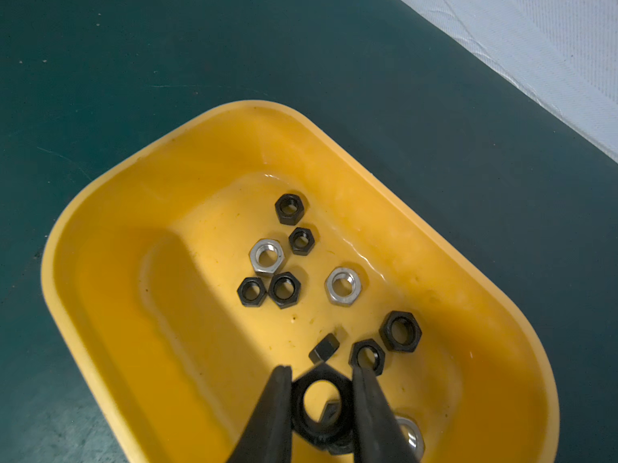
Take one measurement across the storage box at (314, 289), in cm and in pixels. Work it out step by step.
Physical size ≈ 22.4 cm
Edges: (42, 289), (498, 289)
Size in pixels = 498 - 42 = 456 px
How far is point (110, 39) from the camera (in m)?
0.311
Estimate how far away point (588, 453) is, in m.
0.173
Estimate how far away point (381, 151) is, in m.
0.269
